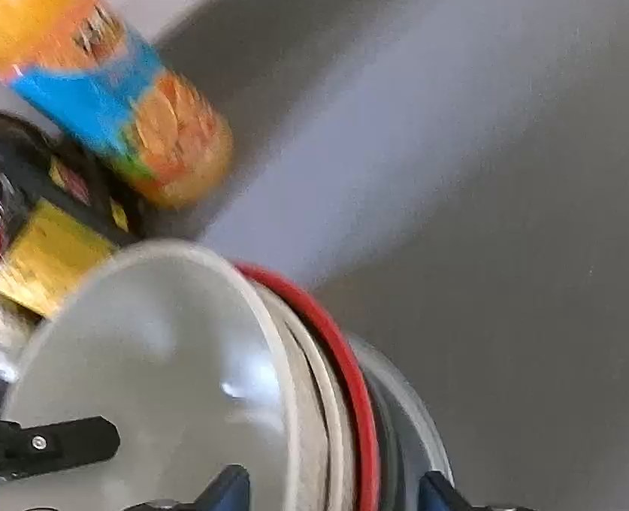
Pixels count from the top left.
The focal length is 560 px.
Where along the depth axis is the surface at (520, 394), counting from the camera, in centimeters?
Approximately 22.9 cm.
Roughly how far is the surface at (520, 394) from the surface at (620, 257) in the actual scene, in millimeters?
Approximately 82 mm.
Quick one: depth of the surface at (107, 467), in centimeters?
Approximately 19.9 cm.
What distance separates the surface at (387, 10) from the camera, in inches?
Approximately 16.0 in.
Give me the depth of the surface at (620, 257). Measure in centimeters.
Approximately 23.5 cm.
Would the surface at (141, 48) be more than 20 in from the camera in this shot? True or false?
False.
